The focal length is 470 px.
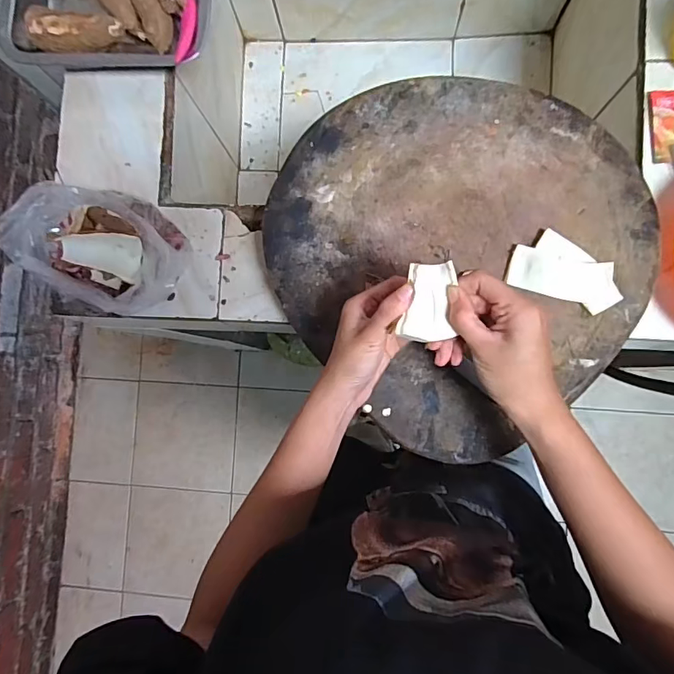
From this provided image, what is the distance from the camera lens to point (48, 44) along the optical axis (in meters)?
0.527

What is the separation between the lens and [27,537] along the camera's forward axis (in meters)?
1.115

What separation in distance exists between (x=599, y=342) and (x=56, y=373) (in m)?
1.250

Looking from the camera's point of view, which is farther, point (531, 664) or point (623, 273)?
point (623, 273)

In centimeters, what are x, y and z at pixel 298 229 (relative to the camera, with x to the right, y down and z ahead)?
(-3.9, -11.0, 47.4)

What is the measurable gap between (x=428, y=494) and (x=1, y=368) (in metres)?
1.041

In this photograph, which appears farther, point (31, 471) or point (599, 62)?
point (31, 471)

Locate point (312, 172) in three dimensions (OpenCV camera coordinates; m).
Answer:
(-0.025, -0.167, 0.476)

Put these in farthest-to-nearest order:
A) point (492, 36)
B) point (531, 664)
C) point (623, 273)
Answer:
1. point (492, 36)
2. point (623, 273)
3. point (531, 664)

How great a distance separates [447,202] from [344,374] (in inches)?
8.50

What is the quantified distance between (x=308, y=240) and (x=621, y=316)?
305mm

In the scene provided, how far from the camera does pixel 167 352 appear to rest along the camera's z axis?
51.99 inches

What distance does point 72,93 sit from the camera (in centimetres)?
54.7

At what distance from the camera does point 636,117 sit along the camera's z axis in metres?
0.518

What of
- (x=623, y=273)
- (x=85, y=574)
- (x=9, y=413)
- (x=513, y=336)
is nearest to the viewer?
(x=513, y=336)

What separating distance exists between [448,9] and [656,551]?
0.787 metres

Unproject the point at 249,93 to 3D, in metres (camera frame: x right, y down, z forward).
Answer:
(-0.157, -0.436, 0.833)

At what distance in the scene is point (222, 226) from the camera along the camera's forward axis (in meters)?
0.531

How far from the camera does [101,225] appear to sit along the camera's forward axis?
0.480m

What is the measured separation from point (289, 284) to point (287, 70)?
1.810 ft

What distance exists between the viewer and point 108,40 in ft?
1.738

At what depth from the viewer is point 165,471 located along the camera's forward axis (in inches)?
50.68

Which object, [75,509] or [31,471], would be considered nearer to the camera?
[31,471]
